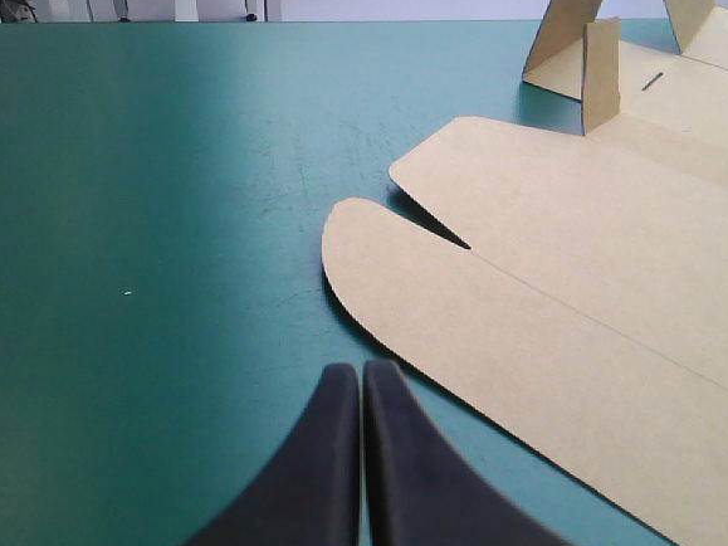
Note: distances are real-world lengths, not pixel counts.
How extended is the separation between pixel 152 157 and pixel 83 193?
0.064 metres

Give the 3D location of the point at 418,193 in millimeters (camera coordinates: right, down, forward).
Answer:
(42, -62, 476)

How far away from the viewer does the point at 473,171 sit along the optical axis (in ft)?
1.647

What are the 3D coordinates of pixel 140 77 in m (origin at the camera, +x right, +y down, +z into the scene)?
(-0.218, -0.191, 0.598)

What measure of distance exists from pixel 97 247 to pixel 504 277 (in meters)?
0.270

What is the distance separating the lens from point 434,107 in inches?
22.94

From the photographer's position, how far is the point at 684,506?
0.300 metres

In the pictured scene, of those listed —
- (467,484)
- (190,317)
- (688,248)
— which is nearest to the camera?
(467,484)

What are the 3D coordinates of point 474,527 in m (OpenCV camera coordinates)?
(0.012, 0.027, 0.067)

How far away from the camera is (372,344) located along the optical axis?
36.3cm

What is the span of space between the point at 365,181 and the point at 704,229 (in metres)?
0.251

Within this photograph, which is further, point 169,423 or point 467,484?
point 169,423

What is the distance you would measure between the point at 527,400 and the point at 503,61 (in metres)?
0.451

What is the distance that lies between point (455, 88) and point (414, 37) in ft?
0.445

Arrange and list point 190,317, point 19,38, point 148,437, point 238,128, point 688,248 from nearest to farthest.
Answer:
1. point 148,437
2. point 190,317
3. point 688,248
4. point 238,128
5. point 19,38

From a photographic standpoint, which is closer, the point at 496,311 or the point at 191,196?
the point at 496,311

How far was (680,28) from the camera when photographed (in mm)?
700

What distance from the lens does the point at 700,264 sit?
0.430 m

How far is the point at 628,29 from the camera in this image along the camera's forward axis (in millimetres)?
755

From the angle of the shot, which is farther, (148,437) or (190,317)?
(190,317)

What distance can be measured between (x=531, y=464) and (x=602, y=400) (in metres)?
0.061

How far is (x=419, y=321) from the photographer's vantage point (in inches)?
14.86

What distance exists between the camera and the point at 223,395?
331 millimetres
